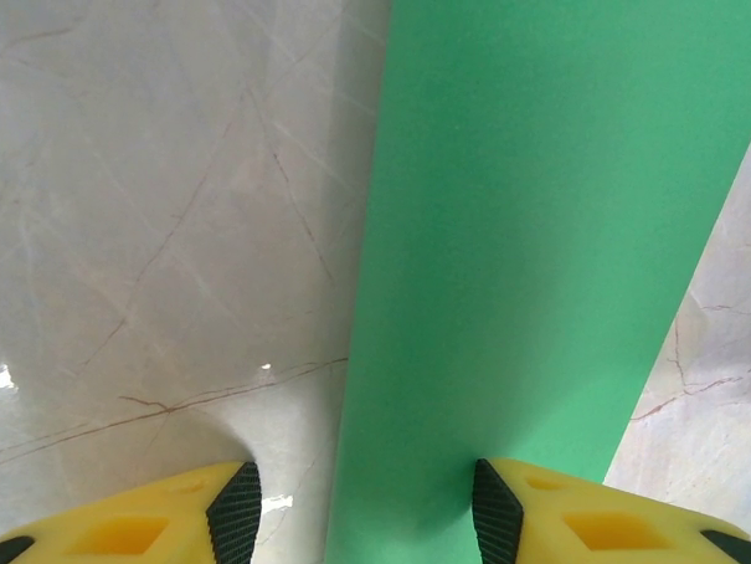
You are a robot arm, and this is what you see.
State the distance between the gripper fingertips and the green paper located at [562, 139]. [cm] Reply in plain English. Straight-line range from the fingertips to the green paper: 7.1 cm.
